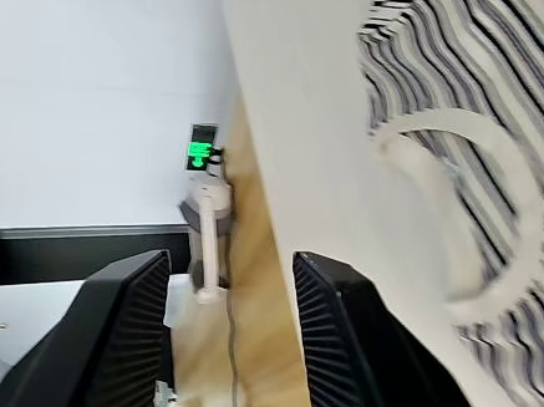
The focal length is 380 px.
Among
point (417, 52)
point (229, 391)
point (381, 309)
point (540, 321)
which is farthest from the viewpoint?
point (229, 391)

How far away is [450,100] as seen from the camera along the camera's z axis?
270 mm

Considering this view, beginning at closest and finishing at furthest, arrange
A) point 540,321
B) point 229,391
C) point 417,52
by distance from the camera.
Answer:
point 540,321
point 417,52
point 229,391

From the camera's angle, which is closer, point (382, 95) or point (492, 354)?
point (492, 354)

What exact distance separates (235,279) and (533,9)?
63.1cm

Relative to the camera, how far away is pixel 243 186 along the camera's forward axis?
2.380ft

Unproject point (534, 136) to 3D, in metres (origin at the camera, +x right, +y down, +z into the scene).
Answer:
(0.138, -0.034, 0.217)

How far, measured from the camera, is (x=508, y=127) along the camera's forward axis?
231mm

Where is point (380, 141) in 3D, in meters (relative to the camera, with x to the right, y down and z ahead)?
(0.090, -0.051, 0.334)

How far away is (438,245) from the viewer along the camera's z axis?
0.27 m

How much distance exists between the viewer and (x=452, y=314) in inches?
9.96

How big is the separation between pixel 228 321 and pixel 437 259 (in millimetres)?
616

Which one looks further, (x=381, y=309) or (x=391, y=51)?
(x=391, y=51)

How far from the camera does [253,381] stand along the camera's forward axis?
2.104 feet

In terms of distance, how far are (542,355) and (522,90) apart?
0.14 metres

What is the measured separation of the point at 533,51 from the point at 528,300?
0.13 meters

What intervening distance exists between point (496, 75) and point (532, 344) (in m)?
0.15

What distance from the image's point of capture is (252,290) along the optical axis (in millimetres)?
662

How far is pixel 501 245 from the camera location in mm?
226

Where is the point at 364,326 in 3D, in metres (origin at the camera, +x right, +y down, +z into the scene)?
(0.016, 0.021, 0.064)

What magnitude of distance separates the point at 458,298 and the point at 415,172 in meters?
0.10

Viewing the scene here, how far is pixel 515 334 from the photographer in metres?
0.21

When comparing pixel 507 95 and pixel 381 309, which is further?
pixel 507 95
